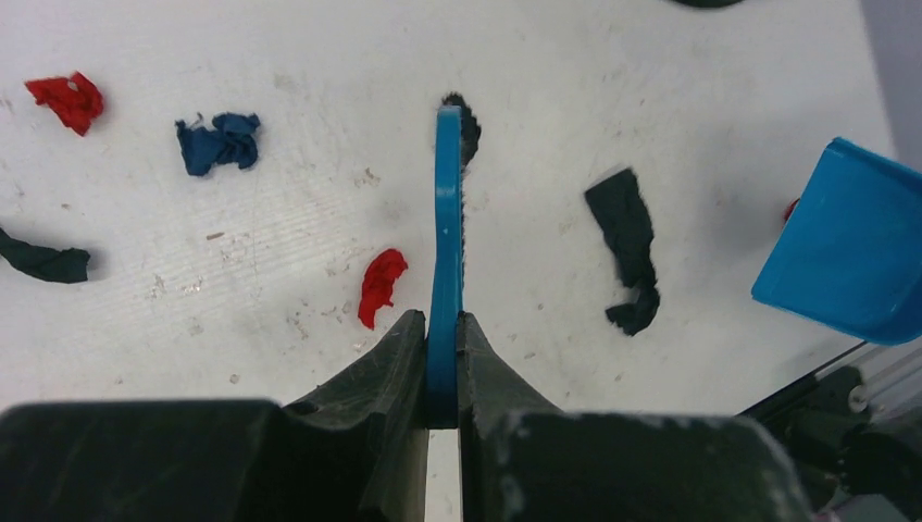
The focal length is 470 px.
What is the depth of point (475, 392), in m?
0.081
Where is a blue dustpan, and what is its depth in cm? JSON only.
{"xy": [839, 276], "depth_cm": 34.7}
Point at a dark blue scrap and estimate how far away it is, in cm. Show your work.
Pixel: (222, 146)
Edge pixels: (182, 149), (254, 137)
Apparent span = sqrt((254 - 182)^2 + (149 - 137)^2) = 73 px
True span ≈ 5.0 cm
Depth = focal length * true span / apparent span = 470 * 5.0 / 73 = 32.2 cm
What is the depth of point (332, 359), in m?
0.379
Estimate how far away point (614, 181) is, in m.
0.426
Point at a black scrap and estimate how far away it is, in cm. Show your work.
Pixel: (612, 198)
Edge pixels: (612, 177), (640, 331)
Apparent span = sqrt((640 - 612)^2 + (331 - 177)^2) = 157 px
True span ≈ 14.3 cm
Depth = focal length * true span / apparent span = 470 * 14.3 / 157 = 42.8 cm
